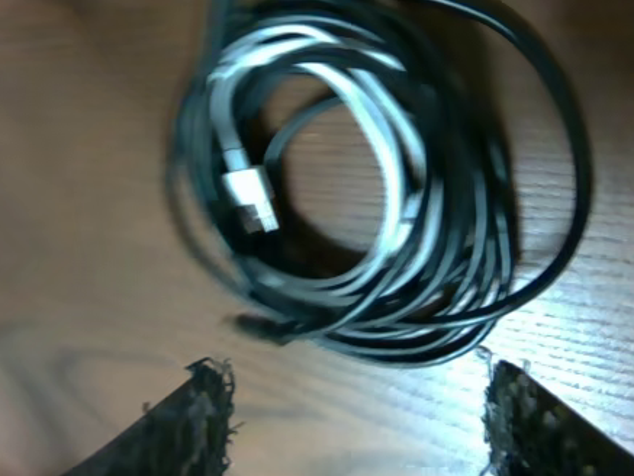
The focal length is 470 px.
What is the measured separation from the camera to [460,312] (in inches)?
6.25

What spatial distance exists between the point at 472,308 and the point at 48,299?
0.274 meters

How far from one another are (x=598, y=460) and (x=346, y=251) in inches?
5.17

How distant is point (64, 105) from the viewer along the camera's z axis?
24.8cm

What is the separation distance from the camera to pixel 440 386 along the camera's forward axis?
181 mm

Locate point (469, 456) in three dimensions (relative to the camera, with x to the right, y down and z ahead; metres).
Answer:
(0.061, 0.087, 0.184)

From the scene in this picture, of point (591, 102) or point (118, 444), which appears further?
point (591, 102)

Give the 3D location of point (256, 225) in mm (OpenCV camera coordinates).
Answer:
(-24, -5, 187)

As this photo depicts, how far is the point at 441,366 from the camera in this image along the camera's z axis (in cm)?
17.9

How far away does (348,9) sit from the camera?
140mm

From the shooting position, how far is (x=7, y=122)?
0.913 feet

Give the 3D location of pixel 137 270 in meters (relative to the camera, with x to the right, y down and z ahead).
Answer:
(-0.095, 0.017, 0.256)

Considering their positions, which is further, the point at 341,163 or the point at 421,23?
the point at 341,163

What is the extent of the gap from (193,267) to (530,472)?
18.6 cm

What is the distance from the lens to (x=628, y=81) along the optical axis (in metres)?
0.123

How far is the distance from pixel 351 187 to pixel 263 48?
0.188 feet

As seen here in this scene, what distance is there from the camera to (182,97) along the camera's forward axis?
0.207 meters

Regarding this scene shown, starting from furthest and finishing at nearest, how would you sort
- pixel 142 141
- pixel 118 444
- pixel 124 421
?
1. pixel 124 421
2. pixel 142 141
3. pixel 118 444

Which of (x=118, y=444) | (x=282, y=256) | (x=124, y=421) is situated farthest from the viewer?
(x=124, y=421)

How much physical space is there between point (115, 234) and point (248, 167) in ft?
0.374

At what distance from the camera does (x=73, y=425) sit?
1.139ft

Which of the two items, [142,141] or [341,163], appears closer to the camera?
[341,163]
